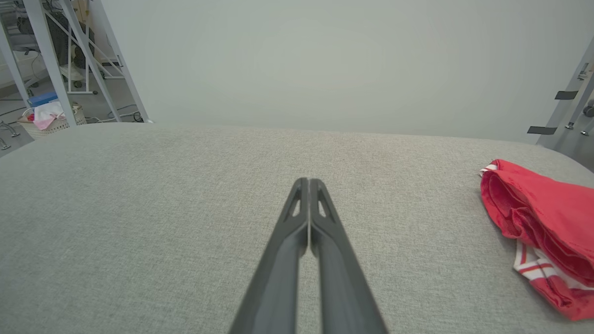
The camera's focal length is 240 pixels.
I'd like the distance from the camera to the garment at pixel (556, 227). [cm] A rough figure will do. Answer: Approx. 19 centimeters.
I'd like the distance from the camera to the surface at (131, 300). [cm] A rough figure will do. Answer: Approx. 21 centimeters.
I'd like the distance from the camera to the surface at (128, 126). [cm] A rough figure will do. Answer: Approx. 52 centimeters.
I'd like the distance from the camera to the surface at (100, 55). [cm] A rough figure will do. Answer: Approx. 243 centimeters.
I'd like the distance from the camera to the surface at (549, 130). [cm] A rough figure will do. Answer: Approx. 57 centimeters.
